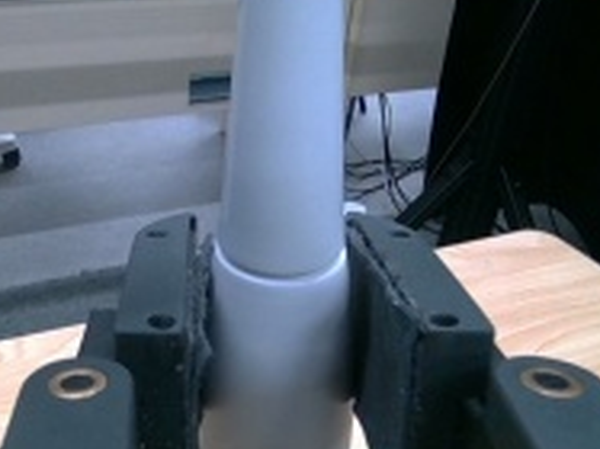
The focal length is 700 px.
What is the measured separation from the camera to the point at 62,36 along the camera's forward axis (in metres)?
1.272

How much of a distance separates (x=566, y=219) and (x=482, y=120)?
27.3 cm

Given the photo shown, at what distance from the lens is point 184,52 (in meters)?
1.418

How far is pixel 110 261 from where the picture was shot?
1506 mm

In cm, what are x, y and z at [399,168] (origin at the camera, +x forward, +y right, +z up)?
(199.2, 26.7, 15.6)

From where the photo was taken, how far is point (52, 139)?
1.958 metres

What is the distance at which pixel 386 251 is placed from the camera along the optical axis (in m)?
0.095

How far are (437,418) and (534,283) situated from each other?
0.549 metres

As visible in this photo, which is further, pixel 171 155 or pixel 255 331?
pixel 171 155

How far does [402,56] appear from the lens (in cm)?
171.0

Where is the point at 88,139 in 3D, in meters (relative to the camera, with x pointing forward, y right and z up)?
(1.987, -0.625, 0.252)

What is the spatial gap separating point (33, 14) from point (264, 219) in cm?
129.6

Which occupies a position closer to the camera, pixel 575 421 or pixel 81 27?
pixel 575 421

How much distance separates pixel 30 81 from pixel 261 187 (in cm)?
133.1

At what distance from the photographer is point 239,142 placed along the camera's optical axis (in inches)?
3.47

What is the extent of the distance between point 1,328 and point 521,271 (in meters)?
1.012

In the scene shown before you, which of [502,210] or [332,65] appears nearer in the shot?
[332,65]

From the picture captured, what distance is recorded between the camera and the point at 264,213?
0.088 m

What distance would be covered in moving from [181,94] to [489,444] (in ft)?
4.735

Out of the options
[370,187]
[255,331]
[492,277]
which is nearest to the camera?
[255,331]

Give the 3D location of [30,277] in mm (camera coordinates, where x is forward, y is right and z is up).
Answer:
(1412, -573, -113)

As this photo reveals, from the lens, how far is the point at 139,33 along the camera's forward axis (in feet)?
4.420

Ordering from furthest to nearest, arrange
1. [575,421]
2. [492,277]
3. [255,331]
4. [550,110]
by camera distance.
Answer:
[550,110] → [492,277] → [255,331] → [575,421]
